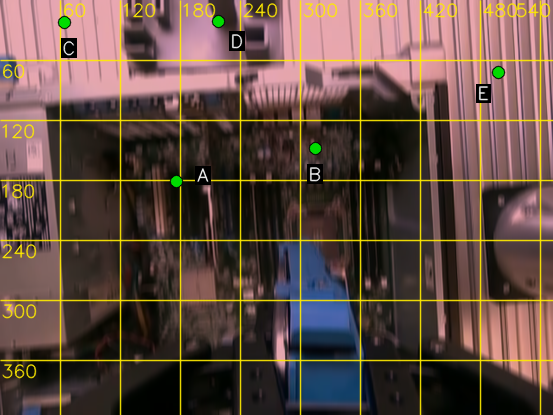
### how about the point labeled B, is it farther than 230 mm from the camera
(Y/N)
Y

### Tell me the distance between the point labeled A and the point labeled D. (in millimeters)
214

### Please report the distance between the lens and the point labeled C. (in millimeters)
445

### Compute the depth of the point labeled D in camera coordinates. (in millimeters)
439

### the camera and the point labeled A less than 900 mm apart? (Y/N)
Y

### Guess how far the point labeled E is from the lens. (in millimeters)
453

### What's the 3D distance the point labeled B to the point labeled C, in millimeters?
369

